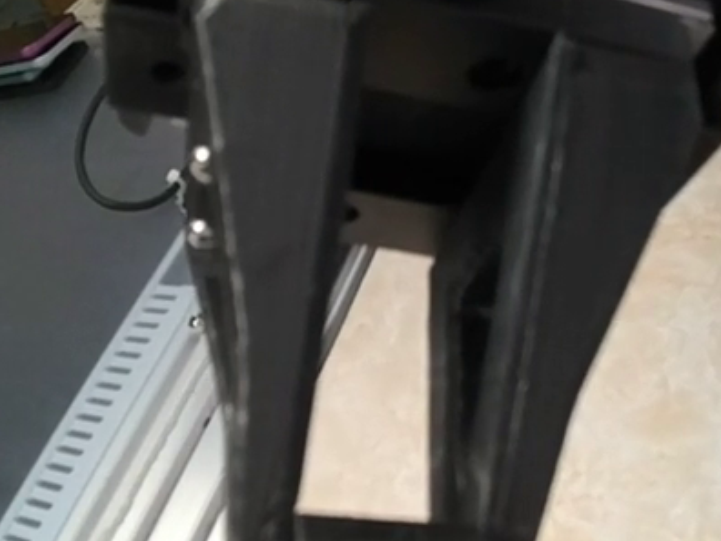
hey which is further back, pixel (148, 414) or pixel (295, 286) -> pixel (148, 414)
What's the difference between how far pixel (159, 235) is and how far pixel (70, 418) is from the camera? (in inches) Leave out the unit. -> 3.5
Pixel (159, 235) from pixel (70, 418), distance? (in inches) Leave out the unit. -> 5.4
I'd like to know the distance between pixel (295, 286) and pixel (609, 525). (in inches) Leave out the unit. -> 11.2
What's the camera depth reading for pixel (57, 297)? (in inches) Leave out the unit. -> 21.9
